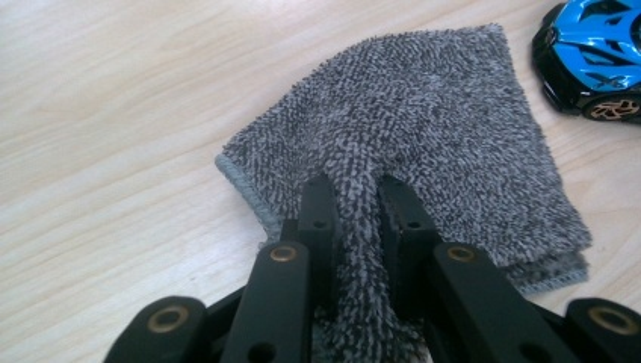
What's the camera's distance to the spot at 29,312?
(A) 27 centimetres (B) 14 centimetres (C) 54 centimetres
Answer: (B)
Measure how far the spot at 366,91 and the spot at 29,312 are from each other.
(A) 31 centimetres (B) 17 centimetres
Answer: (B)
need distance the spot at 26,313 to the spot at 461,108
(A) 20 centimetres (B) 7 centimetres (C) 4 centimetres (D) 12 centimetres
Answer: (A)
